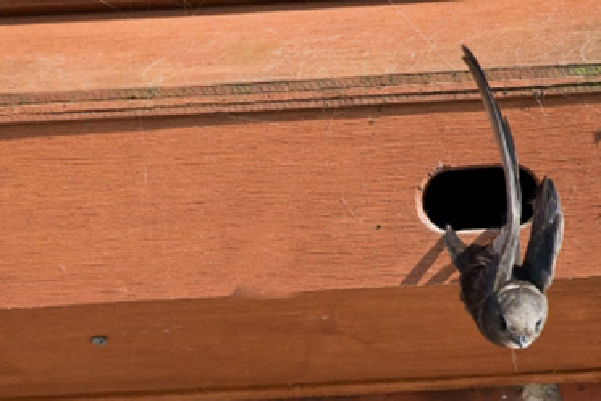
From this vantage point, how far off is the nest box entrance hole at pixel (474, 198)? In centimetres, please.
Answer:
113.7
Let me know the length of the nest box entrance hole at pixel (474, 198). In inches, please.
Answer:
2.3
